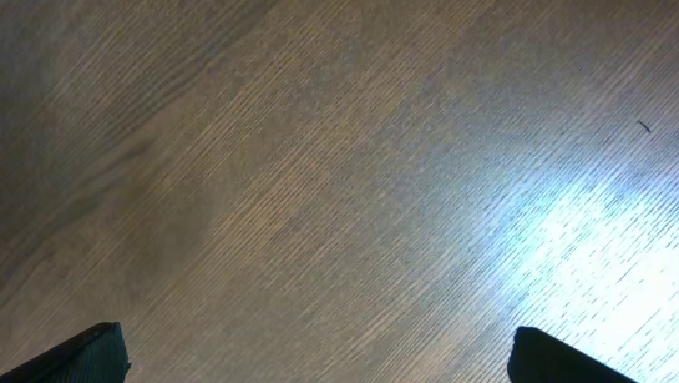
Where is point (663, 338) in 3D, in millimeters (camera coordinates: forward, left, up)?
(262, -201, -92)

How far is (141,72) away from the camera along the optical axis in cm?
25.4

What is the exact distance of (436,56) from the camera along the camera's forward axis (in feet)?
0.845

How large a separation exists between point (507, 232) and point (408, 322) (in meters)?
0.084

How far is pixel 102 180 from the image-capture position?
0.254m

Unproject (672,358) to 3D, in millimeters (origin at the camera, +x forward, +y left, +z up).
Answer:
(262, -206, -104)

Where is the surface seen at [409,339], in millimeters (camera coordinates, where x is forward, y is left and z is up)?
(259, -44, -94)

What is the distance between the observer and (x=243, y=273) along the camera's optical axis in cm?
25.6

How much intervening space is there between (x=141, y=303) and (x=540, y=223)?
26.0 centimetres

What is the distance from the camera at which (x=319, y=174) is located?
257mm

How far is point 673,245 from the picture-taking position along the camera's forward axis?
0.857 ft

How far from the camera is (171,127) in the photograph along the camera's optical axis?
0.835 ft

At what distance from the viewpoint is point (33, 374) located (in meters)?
0.064

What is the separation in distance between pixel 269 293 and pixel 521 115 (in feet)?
0.636

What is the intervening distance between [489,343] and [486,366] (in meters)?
0.015

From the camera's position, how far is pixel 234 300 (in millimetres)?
256

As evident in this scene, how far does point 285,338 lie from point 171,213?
4.30 inches

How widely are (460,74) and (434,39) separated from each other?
27 millimetres
